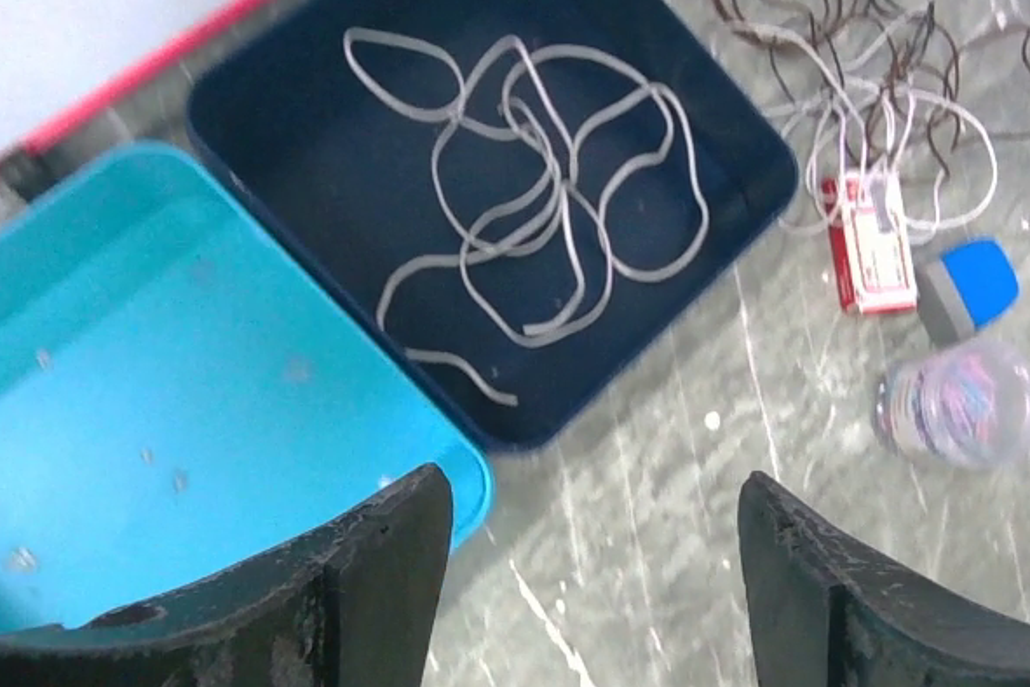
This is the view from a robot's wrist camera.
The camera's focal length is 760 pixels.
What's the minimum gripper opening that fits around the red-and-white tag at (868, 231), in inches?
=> 1.5 in
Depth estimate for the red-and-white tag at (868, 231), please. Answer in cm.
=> 38.0 cm
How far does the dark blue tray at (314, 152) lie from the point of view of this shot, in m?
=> 0.327 m
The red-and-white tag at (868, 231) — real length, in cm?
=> 7.1 cm
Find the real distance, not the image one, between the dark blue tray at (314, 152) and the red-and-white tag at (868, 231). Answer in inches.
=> 10.4 in
